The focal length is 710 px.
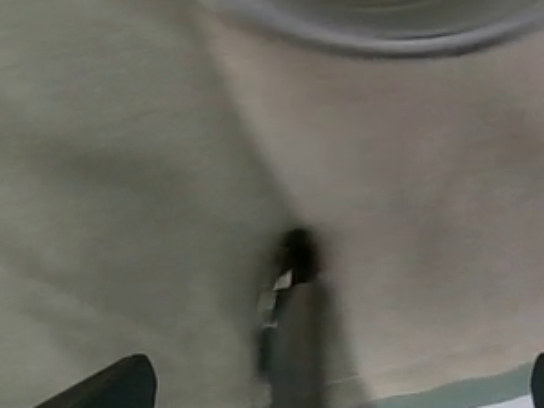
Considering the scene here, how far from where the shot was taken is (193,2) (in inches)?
6.13

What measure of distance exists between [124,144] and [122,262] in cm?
2.9

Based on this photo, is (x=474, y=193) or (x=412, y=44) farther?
(x=474, y=193)

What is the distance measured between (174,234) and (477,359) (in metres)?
0.086

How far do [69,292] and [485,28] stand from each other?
0.420 ft

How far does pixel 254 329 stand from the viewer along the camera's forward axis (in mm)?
182

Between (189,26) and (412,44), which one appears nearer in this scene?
(412,44)

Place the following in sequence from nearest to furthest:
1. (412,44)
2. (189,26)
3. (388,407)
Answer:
(412,44)
(189,26)
(388,407)

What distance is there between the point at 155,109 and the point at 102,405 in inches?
2.74

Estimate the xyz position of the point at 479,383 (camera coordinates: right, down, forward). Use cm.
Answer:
(5.7, 4.9, 18.6)

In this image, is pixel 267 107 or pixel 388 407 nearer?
pixel 267 107

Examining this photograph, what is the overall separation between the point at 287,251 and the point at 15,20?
0.076m

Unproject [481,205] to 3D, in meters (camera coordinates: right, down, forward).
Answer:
(0.051, 0.000, 0.168)

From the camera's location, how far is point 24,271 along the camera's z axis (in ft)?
0.578

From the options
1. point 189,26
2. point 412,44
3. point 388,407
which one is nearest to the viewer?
point 412,44

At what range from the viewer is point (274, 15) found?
3.27 inches

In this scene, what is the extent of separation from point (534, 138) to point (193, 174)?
80 mm

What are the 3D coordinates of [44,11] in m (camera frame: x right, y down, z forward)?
(-0.047, -0.039, 0.158)

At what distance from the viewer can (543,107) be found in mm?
160

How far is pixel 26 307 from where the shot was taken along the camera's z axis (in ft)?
0.589

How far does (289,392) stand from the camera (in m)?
0.185

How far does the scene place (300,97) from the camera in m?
0.162

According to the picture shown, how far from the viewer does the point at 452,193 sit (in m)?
0.168
